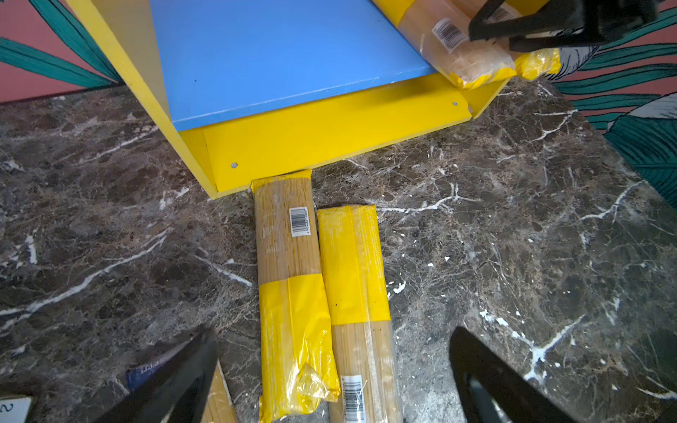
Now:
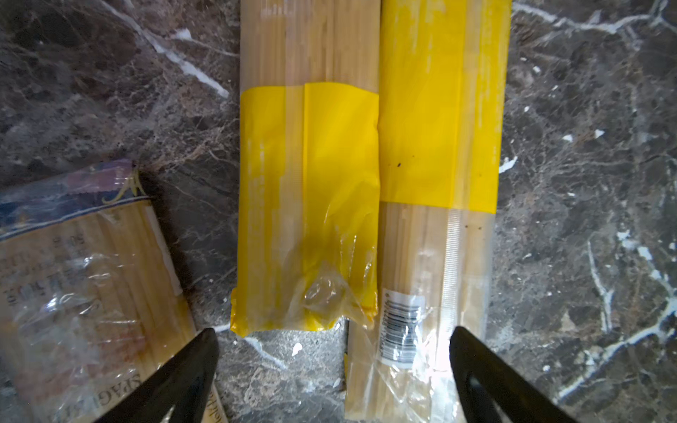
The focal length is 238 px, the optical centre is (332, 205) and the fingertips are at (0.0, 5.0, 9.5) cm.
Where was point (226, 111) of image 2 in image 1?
[251, 293]
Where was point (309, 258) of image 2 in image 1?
[298, 366]
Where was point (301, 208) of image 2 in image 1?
[291, 338]
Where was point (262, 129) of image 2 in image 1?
[270, 302]
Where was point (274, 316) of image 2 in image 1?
[284, 405]
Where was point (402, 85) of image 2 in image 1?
[331, 266]
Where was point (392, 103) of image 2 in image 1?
[329, 275]
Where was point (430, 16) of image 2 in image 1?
[338, 235]
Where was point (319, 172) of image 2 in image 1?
[298, 318]
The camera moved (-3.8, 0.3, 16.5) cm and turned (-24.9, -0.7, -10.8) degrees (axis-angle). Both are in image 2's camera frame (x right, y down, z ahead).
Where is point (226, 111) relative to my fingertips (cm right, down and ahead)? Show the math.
Match in image 1: (251, 293)
Lens distortion: small, but non-square pixels can throw off triangulation
Depth by eye ≈ 14.7 cm
Right of the camera ≈ -6.6 cm
Down from the camera ≈ -5.4 cm
From the fingertips = (right, down, depth) − fingertips = (-6.6, -5.4, 14.7) − (0.0, 5.0, 9.5) = (-6.6, -10.4, 5.2) cm
Would closing now pinch that exact spot? no
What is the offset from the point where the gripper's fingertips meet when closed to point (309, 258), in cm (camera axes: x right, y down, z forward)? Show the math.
Match in image 1: (298, 366)
Lens distortion: small, but non-square pixels can throw off triangulation
Depth by eye ≈ 12.3 cm
Right of the camera = (x − centre x) × depth ÷ focal length = (309 − 332) × 12.3 ÷ 238 = -1.2 cm
Down from the camera = (y − centre y) × depth ÷ focal length = (258 − 205) × 12.3 ÷ 238 = 2.7 cm
From the fingertips = (right, down, depth) − fingertips = (-1.2, 2.7, 12.3) − (0.0, 5.0, 9.5) = (-1.2, -2.3, 2.8) cm
Would closing now pinch that exact spot? no
